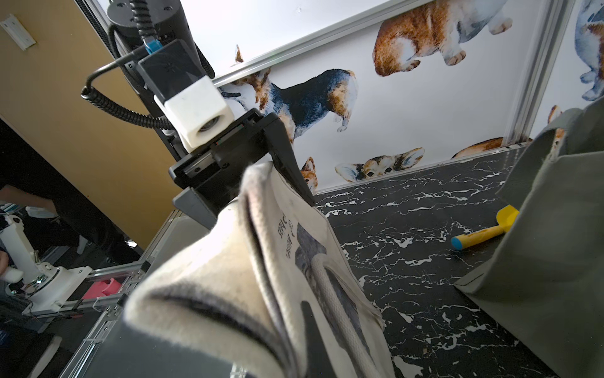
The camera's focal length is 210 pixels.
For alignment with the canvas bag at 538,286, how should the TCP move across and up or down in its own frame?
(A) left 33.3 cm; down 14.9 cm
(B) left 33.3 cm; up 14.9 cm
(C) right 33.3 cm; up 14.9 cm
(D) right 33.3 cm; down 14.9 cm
D
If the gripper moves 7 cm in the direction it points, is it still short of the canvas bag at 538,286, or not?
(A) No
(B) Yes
B
